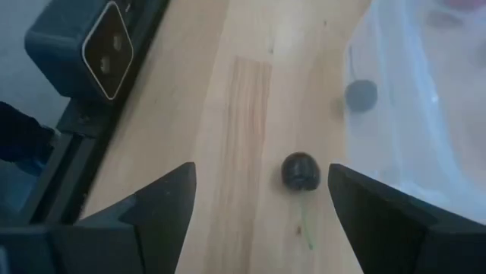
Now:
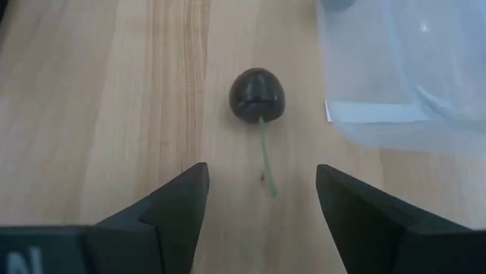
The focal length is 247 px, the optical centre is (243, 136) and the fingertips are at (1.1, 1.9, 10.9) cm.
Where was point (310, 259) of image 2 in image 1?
out of view
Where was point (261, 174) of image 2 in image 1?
[297, 229]
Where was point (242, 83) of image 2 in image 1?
[291, 162]
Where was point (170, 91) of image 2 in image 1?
[237, 159]
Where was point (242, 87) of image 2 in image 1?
[291, 165]
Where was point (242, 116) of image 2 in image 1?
[289, 185]
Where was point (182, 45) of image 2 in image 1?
[248, 124]
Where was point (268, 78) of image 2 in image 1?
[309, 161]
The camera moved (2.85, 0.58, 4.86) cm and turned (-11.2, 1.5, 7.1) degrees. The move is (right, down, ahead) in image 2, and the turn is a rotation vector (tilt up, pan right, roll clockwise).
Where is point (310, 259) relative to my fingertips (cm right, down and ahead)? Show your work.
Match in image 1: out of view, so can't triangulate
Depth ≈ 10.1 cm
Right of the camera = (x − centre x) × depth / focal length = (310 − 243) × 10.1 / 247 = 2.7 cm
Down from the camera = (y − centre y) × depth / focal length = (259 − 136) × 10.1 / 247 = 5.0 cm
From the fingertips = (right, down, depth) − fingertips = (2.7, 5.0, 10.1) − (1.1, 1.9, 10.9) = (1.6, 3.1, -0.8) cm
Would closing now pinch that exact spot? no
